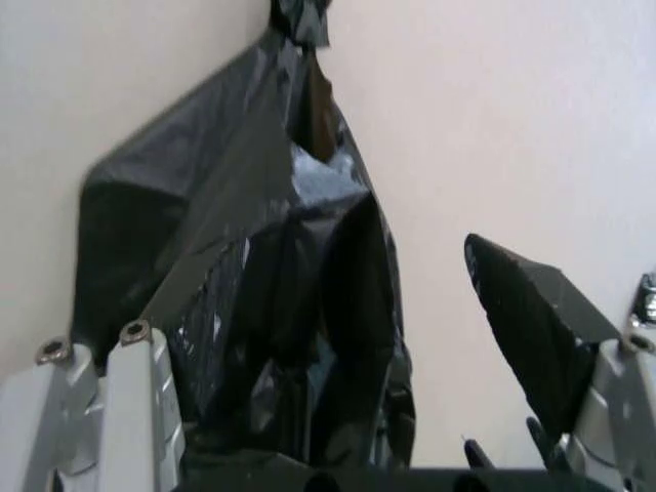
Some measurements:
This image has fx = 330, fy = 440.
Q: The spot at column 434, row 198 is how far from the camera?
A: It's roughly 47 cm from the lens.
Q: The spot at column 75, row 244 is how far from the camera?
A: It's roughly 27 cm from the lens.
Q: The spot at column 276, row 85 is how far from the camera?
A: It's roughly 27 cm from the lens.
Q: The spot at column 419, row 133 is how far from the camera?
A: It's roughly 43 cm from the lens.
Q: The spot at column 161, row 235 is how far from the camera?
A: It's roughly 26 cm from the lens.
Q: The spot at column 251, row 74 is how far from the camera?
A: It's roughly 27 cm from the lens.
